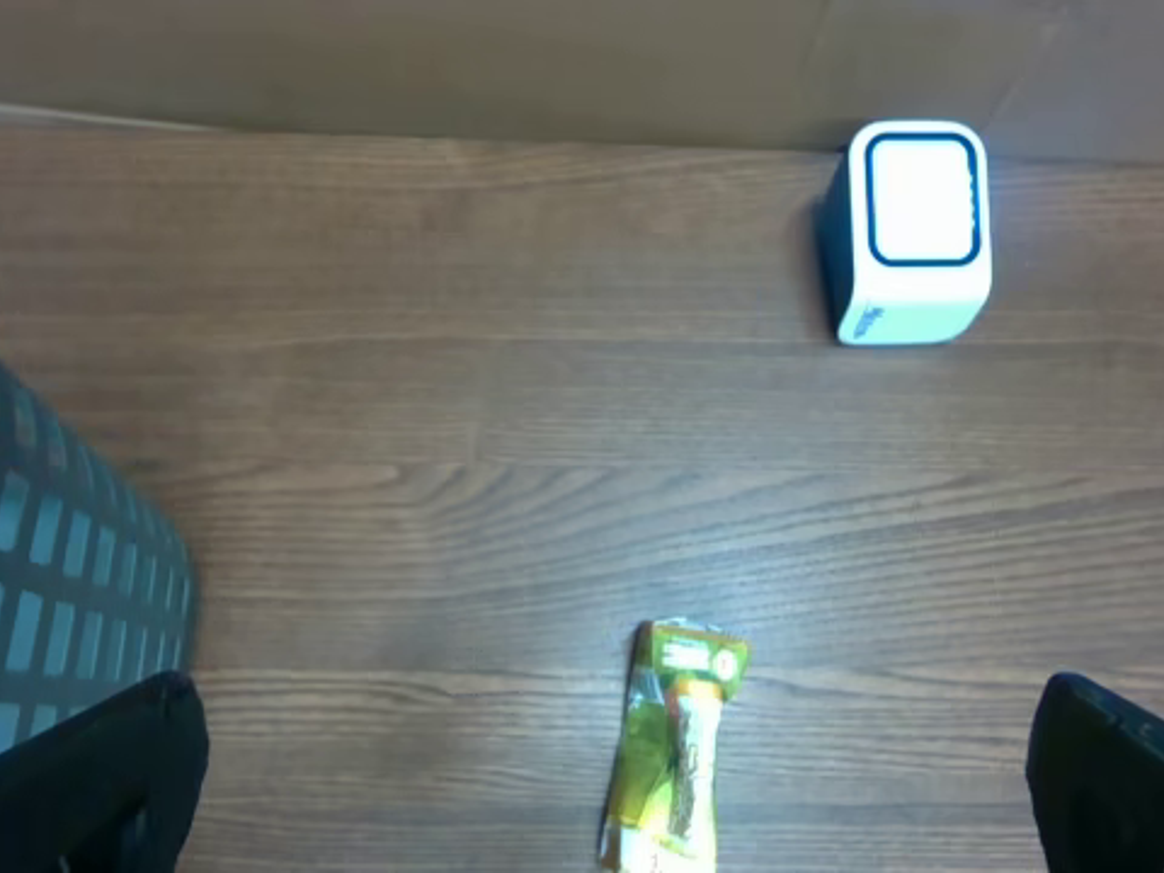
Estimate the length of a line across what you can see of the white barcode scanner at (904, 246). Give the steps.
True size ≈ 13.8 cm
Edges: (904, 122), (904, 343)
Size in the image = 343 - 122 = 221 px
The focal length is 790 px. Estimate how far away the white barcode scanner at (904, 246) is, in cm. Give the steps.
Distance from the camera = focal length * true size / size in the image = 790 * 13.8 / 221 = 49.3 cm
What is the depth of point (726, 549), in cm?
48.0
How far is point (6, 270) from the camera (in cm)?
51.9
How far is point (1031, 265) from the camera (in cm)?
56.6
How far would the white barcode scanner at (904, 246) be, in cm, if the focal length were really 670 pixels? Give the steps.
Distance from the camera = focal length * true size / size in the image = 670 * 13.8 / 221 = 41.8 cm
